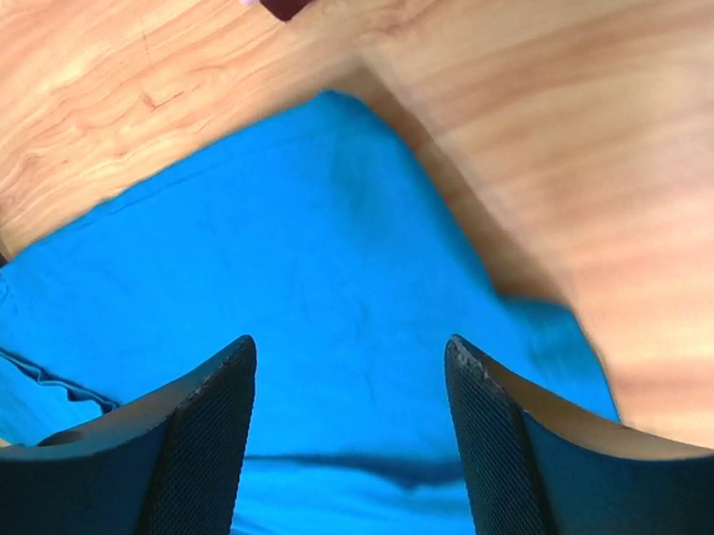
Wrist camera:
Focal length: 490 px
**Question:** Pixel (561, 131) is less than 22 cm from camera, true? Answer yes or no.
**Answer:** yes

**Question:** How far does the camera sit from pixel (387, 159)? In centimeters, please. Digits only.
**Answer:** 18.3

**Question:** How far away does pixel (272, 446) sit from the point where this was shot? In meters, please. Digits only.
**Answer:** 0.321

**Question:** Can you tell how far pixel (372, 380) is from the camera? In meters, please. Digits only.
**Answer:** 0.254

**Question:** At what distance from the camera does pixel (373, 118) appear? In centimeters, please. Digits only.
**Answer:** 18.1

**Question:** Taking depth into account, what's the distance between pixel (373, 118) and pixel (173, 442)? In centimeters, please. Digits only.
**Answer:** 13.6

